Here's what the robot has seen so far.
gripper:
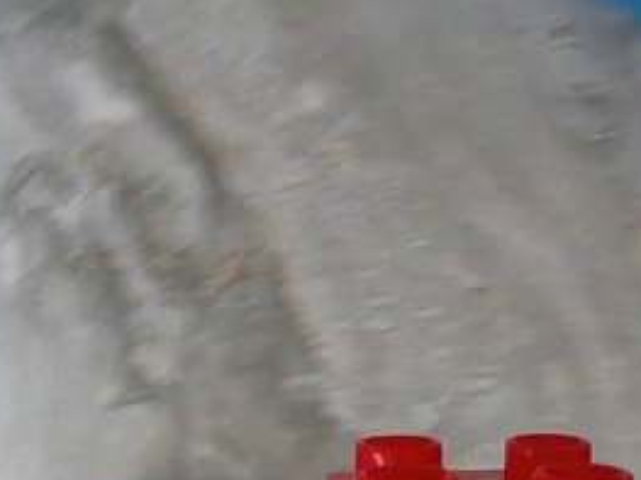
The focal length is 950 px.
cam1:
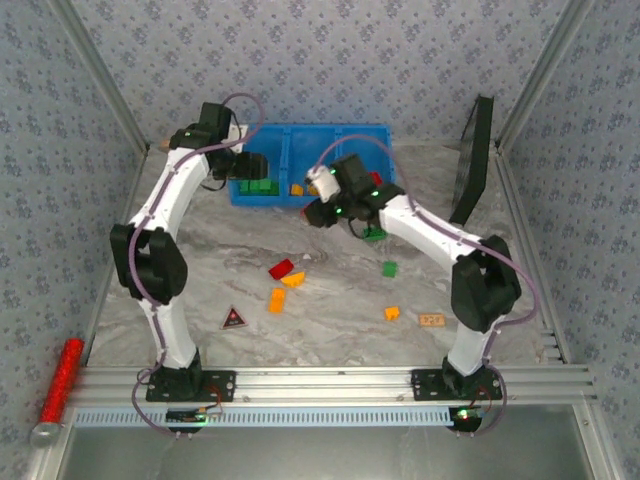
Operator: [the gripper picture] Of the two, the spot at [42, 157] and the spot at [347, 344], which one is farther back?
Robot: spot at [42, 157]
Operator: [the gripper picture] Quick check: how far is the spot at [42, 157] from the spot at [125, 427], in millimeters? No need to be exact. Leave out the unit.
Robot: 105
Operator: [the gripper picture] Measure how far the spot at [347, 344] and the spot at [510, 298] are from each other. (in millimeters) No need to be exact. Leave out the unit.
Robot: 51
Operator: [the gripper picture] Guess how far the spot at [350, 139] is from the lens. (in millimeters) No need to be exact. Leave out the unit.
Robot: 311
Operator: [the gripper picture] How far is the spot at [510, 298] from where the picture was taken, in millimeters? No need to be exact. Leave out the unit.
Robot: 274
